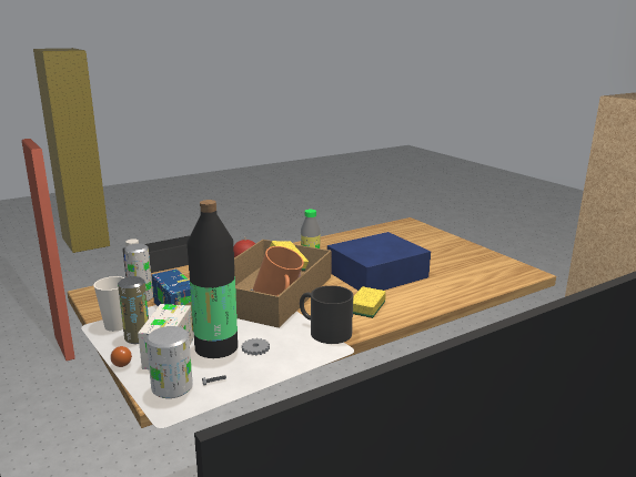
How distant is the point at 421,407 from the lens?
914 mm

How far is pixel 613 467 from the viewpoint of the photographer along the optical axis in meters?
1.381

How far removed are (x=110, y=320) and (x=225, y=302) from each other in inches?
11.54

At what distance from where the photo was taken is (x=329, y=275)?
1543 millimetres

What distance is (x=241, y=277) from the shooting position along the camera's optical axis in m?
1.519

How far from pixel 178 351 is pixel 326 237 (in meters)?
0.878

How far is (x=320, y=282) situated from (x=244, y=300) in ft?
0.806

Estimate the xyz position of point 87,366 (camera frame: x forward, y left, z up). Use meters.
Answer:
(2.686, 1.047, -0.582)

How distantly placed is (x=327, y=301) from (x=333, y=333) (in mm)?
92

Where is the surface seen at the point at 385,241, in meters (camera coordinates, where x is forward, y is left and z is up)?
(1.601, -0.181, -0.008)

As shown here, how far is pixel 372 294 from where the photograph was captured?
1397 millimetres

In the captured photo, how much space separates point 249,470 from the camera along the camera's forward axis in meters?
0.756

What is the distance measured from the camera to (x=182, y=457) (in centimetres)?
213.5

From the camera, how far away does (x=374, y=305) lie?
1346mm

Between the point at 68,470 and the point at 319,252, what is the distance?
128.2 cm

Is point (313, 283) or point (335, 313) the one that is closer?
point (335, 313)

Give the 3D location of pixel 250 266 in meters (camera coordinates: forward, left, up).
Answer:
(1.554, 0.177, -0.074)

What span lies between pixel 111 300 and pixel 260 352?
13.23 inches

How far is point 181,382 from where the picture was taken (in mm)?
1048
